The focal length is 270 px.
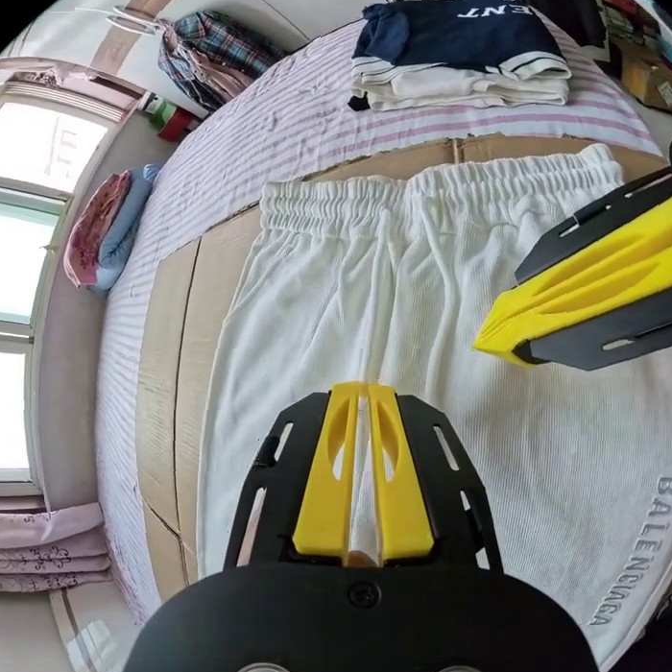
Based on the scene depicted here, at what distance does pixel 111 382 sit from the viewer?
3.373 ft

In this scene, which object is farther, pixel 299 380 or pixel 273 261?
pixel 273 261

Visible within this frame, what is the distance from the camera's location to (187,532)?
0.440m

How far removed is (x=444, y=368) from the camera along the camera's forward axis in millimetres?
198

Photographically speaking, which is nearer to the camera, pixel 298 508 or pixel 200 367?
pixel 298 508

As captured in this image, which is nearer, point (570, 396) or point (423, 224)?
point (570, 396)

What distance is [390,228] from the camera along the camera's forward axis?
0.246m

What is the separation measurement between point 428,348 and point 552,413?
10.9cm

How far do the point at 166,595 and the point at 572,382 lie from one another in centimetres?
115.2

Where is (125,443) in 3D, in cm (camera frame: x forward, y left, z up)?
(81.2, 82.9, -36.8)

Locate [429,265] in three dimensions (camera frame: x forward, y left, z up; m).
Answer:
(0.220, -0.078, 0.062)

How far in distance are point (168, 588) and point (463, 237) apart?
1.099 metres

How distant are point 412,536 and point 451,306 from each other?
182 mm

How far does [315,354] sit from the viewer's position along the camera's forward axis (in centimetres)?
28.7

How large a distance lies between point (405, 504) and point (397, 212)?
253 millimetres

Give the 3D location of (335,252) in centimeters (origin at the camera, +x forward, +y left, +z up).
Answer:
(28.2, 0.1, 8.8)

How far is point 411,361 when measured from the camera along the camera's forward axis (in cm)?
21.4

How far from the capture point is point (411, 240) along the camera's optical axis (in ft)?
0.766

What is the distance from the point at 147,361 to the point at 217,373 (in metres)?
0.417

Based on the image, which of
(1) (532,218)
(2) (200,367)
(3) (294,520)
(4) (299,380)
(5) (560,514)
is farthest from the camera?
(2) (200,367)

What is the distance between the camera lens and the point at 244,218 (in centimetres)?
47.0

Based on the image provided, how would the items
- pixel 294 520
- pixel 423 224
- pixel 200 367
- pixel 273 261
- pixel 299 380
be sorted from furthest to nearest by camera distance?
pixel 200 367
pixel 273 261
pixel 299 380
pixel 423 224
pixel 294 520

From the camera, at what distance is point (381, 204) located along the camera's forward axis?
256mm
